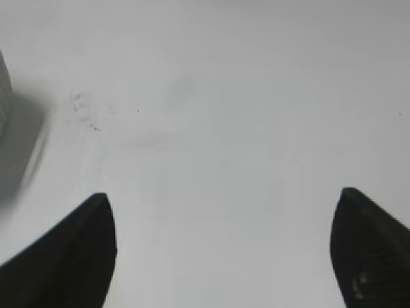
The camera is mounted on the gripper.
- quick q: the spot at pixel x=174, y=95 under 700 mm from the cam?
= Yes.
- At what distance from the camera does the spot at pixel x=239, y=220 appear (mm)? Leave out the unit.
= 383
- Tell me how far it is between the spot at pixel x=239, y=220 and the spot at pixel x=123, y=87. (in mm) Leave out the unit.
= 185
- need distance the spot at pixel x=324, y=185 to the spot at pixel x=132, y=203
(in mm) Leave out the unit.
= 182
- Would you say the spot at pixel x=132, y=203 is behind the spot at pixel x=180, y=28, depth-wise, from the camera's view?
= No.
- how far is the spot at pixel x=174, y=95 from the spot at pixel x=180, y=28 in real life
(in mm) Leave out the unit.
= 92
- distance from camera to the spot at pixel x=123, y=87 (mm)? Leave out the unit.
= 442
